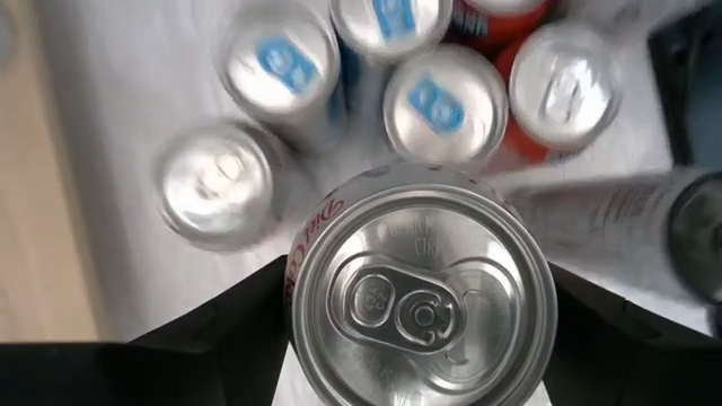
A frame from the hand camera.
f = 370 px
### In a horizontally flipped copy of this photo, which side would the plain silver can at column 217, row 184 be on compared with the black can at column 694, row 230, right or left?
right

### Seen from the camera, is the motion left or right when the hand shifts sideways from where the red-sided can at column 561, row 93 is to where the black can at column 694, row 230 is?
right

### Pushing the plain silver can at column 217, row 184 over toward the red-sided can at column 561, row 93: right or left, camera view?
right

